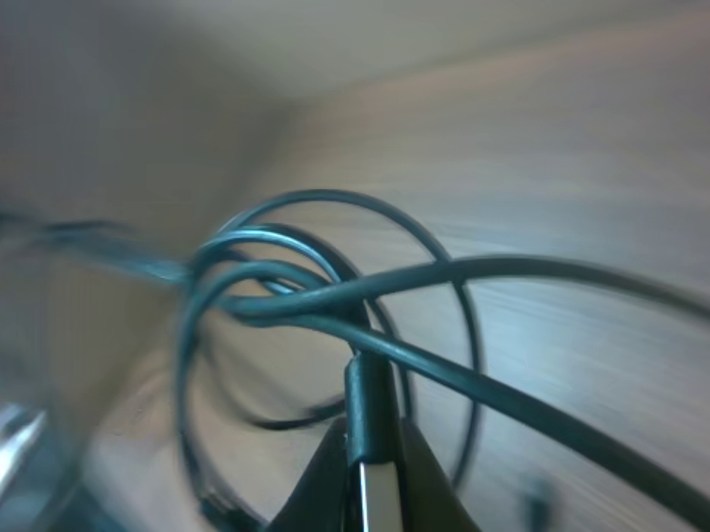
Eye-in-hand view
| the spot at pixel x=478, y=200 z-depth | 46 centimetres |
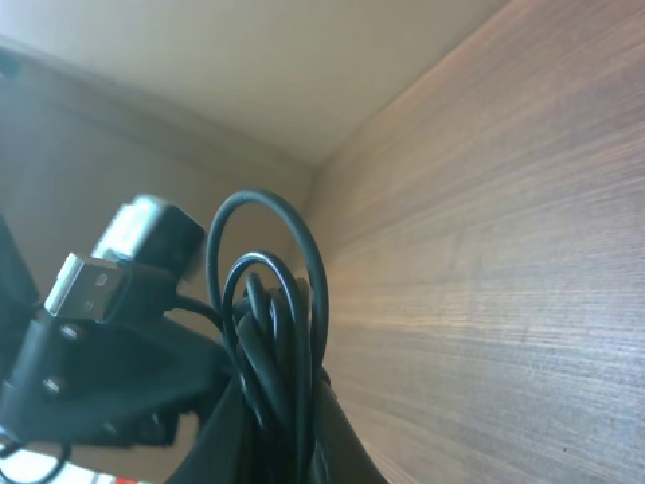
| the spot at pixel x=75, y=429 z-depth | 15 centimetres |
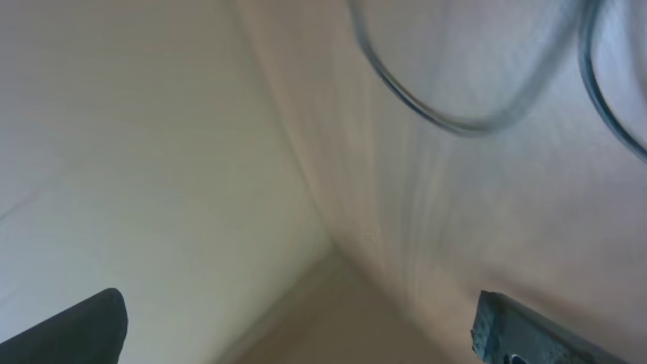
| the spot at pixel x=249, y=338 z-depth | 103 centimetres |
